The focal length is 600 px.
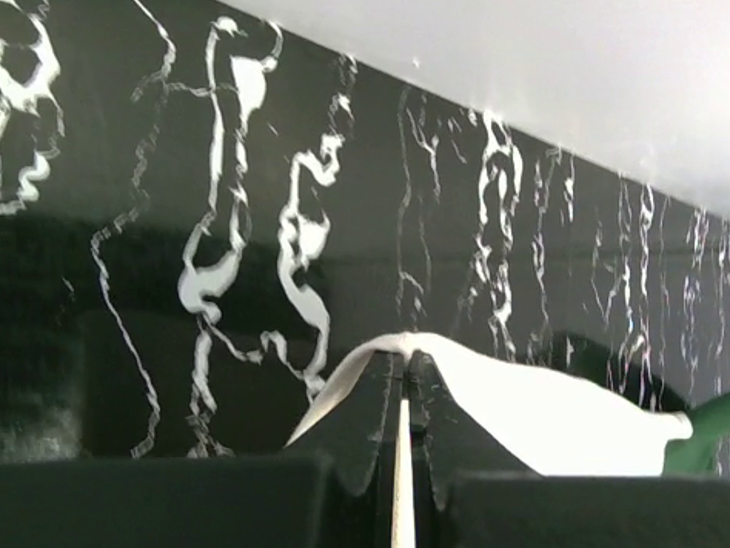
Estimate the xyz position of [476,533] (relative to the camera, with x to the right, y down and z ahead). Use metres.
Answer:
(0.006, 0.014, 0.032)

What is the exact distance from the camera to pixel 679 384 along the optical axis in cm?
53.0

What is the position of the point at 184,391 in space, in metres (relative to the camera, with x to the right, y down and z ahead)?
(-0.060, 0.040, 0.205)

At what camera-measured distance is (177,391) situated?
0.203 m

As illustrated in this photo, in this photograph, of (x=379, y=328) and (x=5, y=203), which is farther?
(x=379, y=328)

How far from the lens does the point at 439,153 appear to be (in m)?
0.297

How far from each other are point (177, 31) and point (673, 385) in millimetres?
499

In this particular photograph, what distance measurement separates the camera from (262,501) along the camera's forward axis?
0.032 m

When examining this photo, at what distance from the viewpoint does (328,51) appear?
251 millimetres

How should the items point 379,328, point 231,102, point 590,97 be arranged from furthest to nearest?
point 590,97 → point 379,328 → point 231,102

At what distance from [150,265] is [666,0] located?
0.625 feet

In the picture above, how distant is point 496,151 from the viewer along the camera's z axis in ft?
1.086

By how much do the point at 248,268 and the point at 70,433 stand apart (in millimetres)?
78

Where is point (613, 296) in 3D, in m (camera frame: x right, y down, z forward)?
(0.186, 0.017, 0.434)

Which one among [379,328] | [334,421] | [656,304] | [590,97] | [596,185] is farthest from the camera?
[656,304]

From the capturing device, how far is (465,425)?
0.095 m

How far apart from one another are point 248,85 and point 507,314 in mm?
190

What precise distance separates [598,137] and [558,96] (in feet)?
0.264

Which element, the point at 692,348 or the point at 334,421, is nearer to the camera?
the point at 334,421

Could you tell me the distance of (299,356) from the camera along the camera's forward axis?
238 millimetres

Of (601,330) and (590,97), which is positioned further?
(601,330)

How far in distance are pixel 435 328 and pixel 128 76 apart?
0.171 meters

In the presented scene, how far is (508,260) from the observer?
0.338 m
